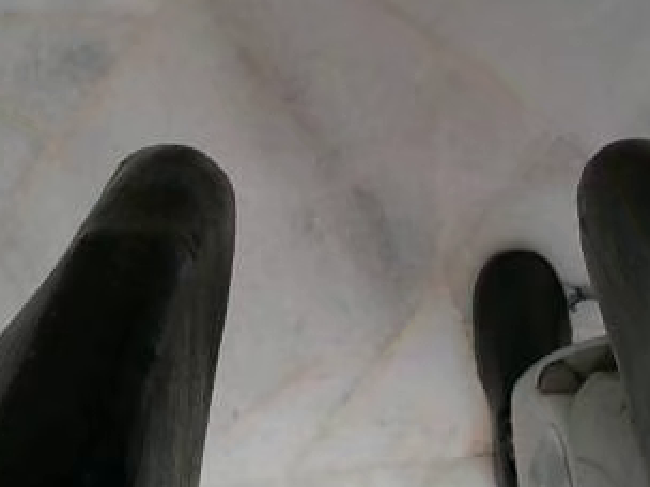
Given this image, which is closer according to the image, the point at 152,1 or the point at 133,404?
the point at 133,404

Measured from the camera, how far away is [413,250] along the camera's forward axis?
0.660 metres

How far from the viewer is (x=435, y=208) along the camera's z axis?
656 mm

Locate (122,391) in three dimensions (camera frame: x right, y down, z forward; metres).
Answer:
(-0.014, 0.010, 0.063)

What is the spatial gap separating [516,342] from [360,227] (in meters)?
0.143

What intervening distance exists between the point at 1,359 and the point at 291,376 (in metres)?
0.618

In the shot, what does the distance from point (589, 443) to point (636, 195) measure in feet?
0.852

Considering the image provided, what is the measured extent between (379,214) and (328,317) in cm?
8.7

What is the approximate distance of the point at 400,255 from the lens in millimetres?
661

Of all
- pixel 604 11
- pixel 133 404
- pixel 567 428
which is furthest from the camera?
pixel 604 11

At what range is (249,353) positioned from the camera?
68.0 centimetres

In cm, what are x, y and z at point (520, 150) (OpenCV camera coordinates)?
(14.6, -7.0, 64.6)

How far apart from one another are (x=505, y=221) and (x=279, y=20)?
9.12 inches

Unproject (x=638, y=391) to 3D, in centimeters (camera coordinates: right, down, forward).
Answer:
(3.0, 1.4, 8.5)

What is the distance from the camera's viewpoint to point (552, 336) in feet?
2.037

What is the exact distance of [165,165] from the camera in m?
0.094

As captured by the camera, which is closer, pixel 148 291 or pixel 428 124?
pixel 148 291

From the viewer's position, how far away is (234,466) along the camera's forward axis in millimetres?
688

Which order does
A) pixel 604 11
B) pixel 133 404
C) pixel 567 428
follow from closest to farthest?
pixel 133 404, pixel 567 428, pixel 604 11

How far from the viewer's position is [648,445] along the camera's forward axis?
3.25 inches

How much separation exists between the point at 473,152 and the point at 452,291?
0.106 m

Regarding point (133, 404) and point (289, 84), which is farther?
point (289, 84)

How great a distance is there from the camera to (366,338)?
66.8 cm
